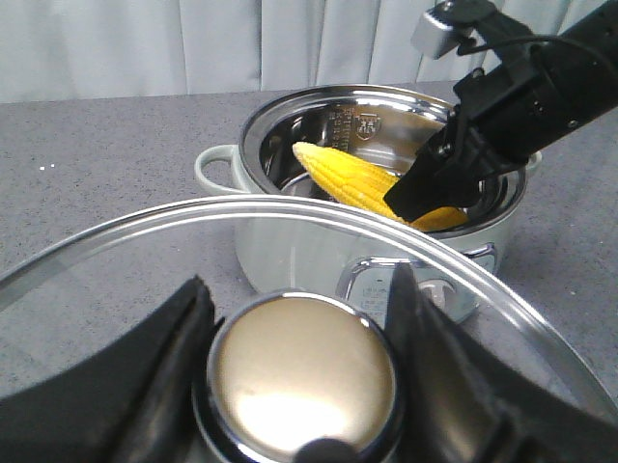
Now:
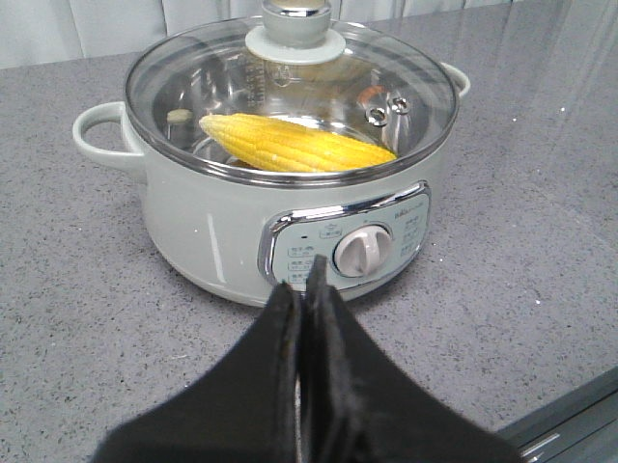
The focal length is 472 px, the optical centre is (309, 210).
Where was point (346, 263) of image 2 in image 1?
hidden
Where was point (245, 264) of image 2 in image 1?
hidden
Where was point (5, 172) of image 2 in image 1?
[118, 189]
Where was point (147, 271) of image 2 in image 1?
[231, 292]
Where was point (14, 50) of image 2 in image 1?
[131, 83]
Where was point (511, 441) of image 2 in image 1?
out of view
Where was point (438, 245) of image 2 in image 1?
hidden
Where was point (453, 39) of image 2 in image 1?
hidden
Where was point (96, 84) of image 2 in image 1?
[196, 119]
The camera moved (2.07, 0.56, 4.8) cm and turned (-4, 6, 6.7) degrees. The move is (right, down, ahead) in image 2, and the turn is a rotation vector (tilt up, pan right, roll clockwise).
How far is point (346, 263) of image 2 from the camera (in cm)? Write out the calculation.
In image 1: hidden, so can't triangulate
Depth ≈ 29.6 cm
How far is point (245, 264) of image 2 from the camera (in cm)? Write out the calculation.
In image 1: hidden, so can't triangulate
Depth ≈ 30.3 cm
